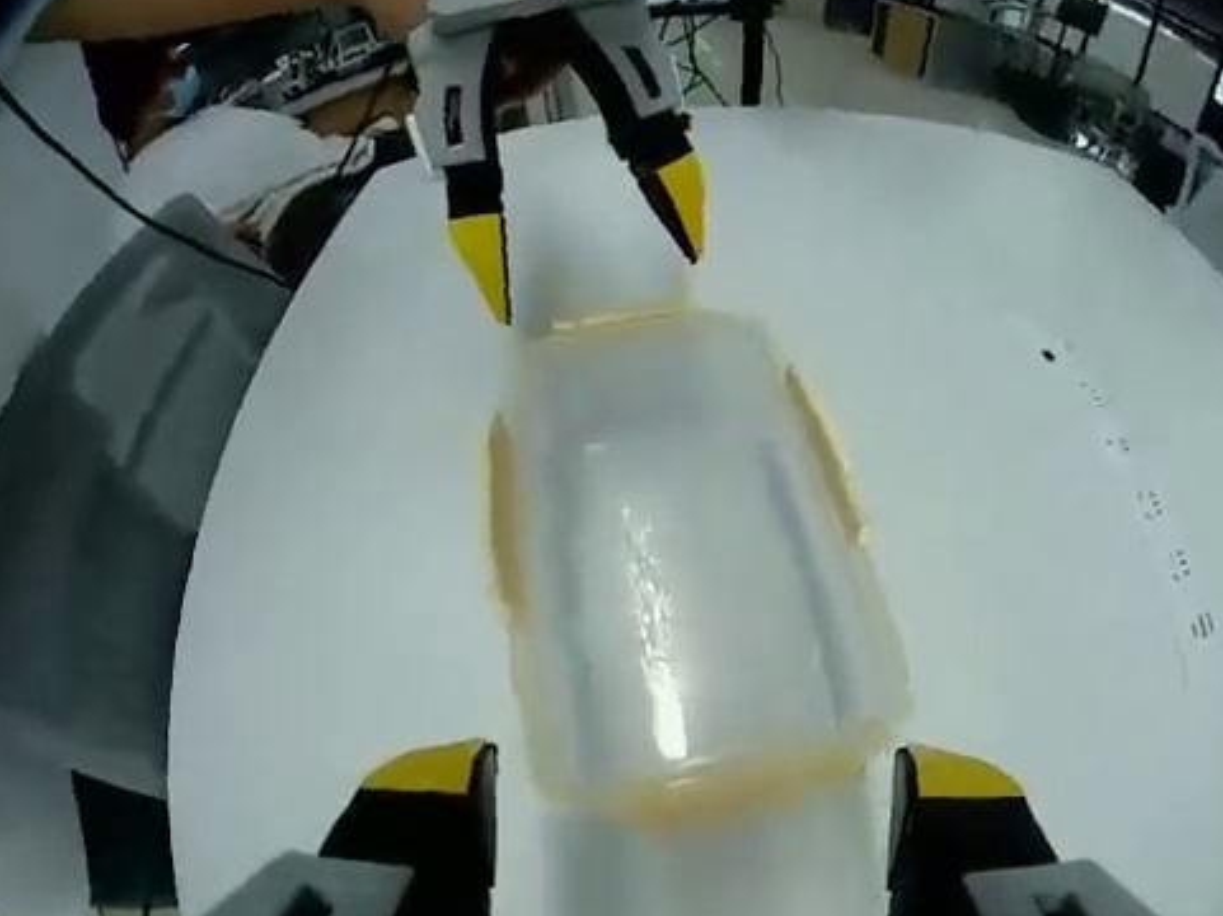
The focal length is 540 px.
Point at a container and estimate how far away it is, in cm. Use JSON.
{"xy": [708, 652], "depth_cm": 21.1}
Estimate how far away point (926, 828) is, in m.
0.067
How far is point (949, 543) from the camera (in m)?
0.234
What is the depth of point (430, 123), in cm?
15.5
